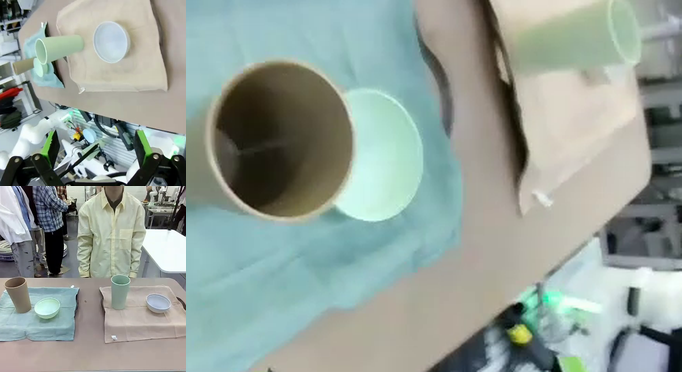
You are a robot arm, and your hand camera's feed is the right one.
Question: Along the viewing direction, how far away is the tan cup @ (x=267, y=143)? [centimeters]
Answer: Approx. 37 cm

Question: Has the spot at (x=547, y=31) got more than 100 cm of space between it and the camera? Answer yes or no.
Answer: No

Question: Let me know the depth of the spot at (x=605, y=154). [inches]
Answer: Approx. 33 in

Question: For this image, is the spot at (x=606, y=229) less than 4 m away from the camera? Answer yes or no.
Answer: Yes

